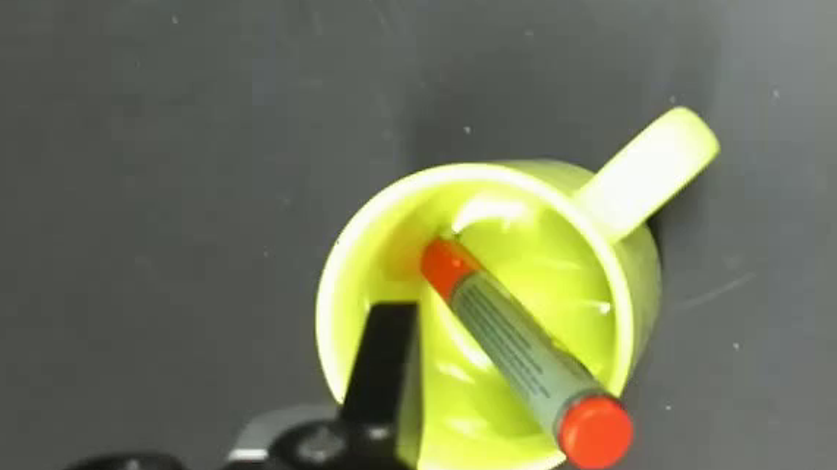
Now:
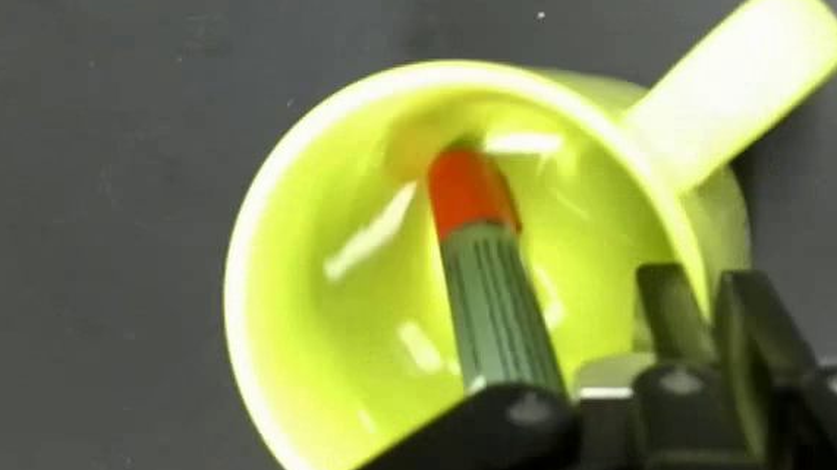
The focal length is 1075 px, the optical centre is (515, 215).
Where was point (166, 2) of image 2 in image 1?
[192, 131]
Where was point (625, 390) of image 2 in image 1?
on the gripper
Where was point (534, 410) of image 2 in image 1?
on the gripper
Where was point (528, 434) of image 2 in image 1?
on the gripper
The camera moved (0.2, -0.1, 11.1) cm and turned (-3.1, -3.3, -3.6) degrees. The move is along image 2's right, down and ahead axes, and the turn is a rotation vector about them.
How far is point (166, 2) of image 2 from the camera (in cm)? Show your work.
In image 1: (192, 131)
Lens distortion: small
Without the rotation = (192, 131) rotated by (3.1, 3.3, 3.6) degrees = (264, 56)
Shift in x = 264 - 166 = 98 px
Pixels from centre = 264 - 515 = -251 px
Depth = (focal length * move right - pixels from centre * move ahead) / shift = (1075 * 0.2 - (-251) * 11.1) / 98 = (215 - (-2786.1)) / 98 = 3001.1 / 98 = 30.6 cm
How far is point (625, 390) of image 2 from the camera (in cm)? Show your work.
In image 1: it moves with the camera, so can't triangulate
Estimated depth: about 13.5 cm
